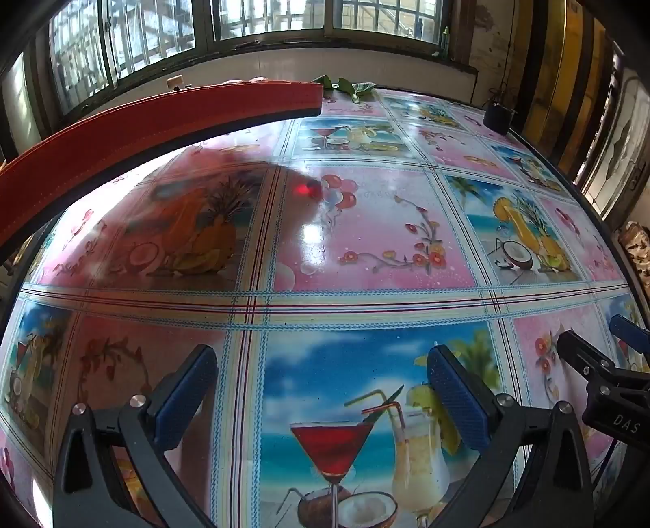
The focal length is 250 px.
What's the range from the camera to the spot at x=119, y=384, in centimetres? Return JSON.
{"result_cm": 9.3}
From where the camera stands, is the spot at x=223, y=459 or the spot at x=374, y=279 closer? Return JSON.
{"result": "spot at x=223, y=459"}
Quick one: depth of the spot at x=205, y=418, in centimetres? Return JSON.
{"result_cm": 9.0}
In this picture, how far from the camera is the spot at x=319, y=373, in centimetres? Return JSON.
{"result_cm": 10.5}
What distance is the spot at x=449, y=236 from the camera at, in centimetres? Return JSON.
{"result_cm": 15.7}
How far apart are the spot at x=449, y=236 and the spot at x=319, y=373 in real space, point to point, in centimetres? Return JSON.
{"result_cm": 12.5}
